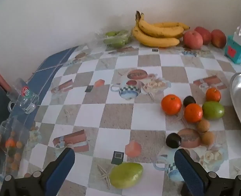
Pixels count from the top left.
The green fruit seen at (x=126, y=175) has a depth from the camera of 14.7 cm.
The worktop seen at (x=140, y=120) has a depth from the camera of 23.4 cm.
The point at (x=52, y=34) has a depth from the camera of 53.5 cm.
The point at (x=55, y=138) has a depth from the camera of 25.5 cm.
